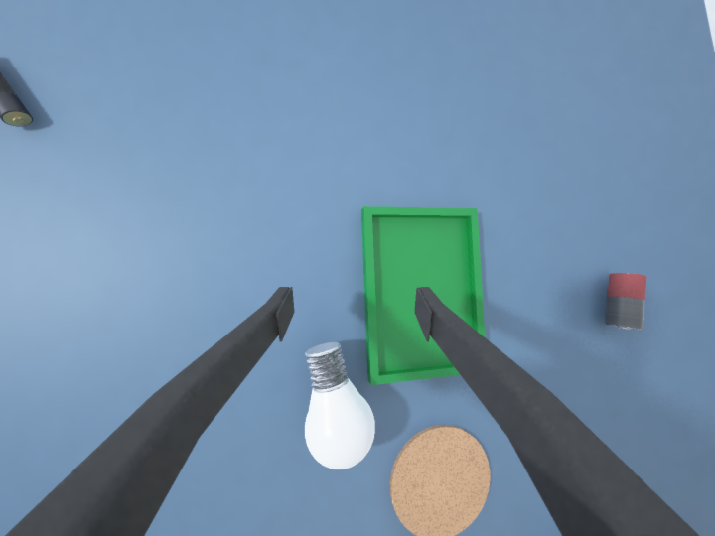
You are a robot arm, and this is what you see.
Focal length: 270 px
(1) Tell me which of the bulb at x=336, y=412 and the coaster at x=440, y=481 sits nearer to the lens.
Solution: bulb
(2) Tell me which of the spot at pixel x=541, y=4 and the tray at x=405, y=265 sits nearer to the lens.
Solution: tray at x=405, y=265
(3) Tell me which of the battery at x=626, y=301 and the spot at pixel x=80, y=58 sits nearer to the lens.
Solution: spot at pixel x=80, y=58
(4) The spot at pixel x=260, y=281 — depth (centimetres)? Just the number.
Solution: 20.9
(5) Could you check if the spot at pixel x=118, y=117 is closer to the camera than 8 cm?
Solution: No.
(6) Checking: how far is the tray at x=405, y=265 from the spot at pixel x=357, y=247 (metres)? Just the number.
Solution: 0.043
